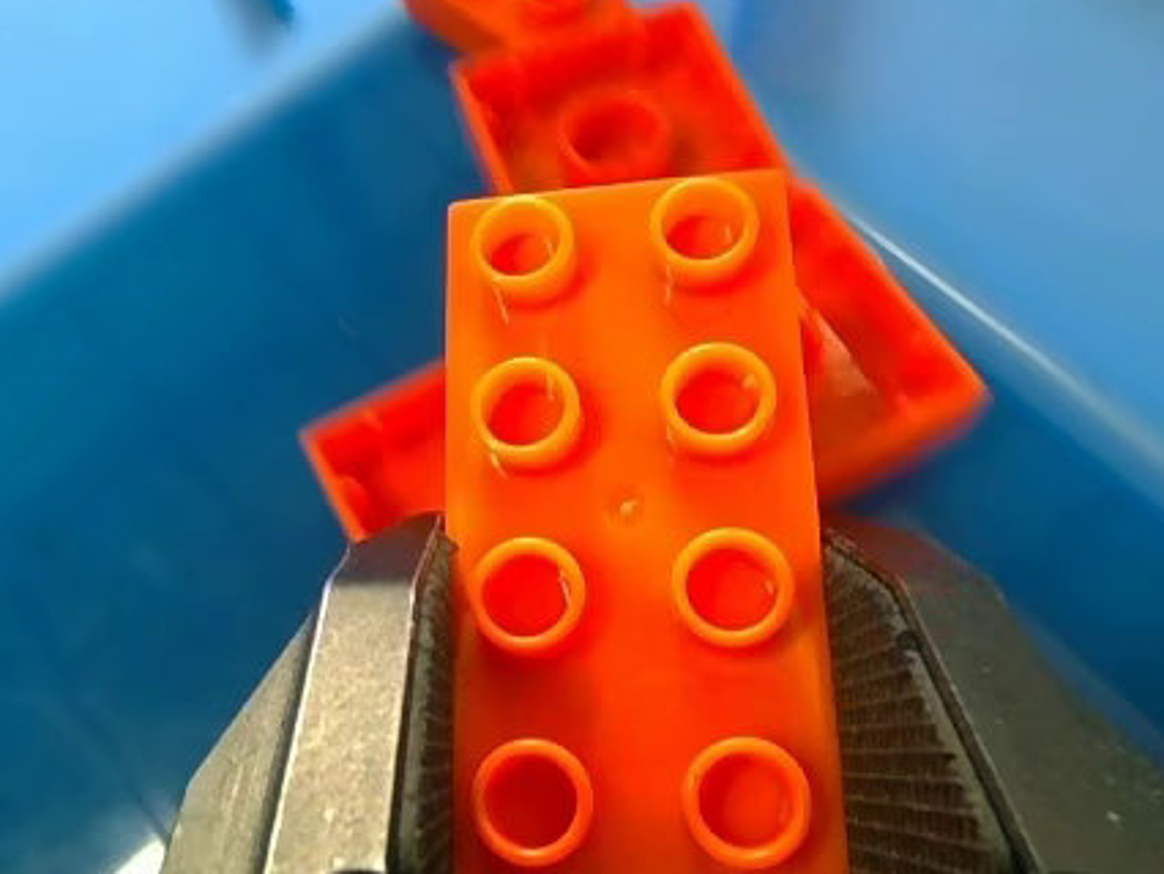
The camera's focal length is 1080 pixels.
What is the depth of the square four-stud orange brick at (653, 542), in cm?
8.4
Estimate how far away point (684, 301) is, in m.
0.092
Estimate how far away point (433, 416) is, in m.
0.107
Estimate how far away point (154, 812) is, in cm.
11.2
